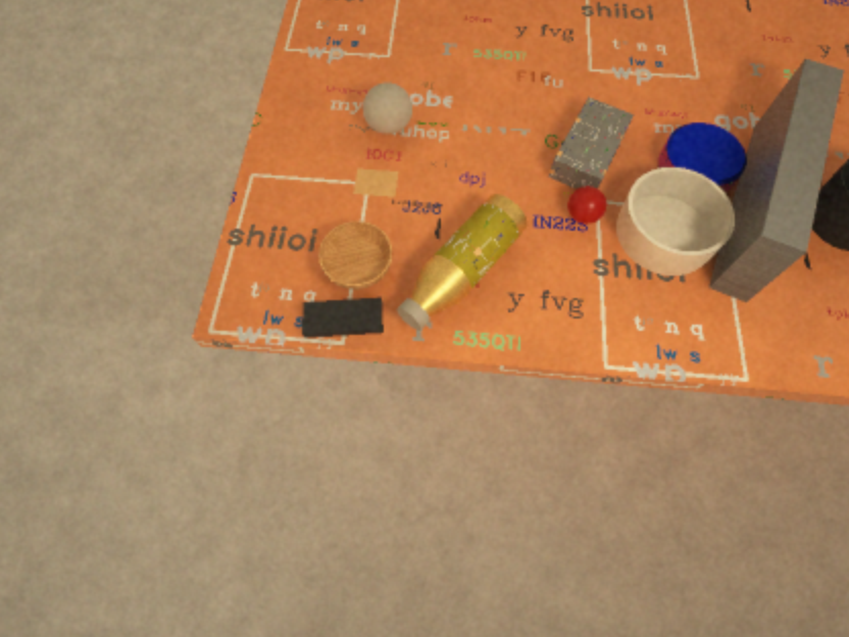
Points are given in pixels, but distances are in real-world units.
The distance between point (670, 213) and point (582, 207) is 10.9 centimetres.
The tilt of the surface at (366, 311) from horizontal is 0 deg.
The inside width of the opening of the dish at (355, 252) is 7.0 centimetres.
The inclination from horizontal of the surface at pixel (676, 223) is 0 deg.
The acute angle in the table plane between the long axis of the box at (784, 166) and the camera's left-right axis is 65 deg.
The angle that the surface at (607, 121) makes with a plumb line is 90 deg.
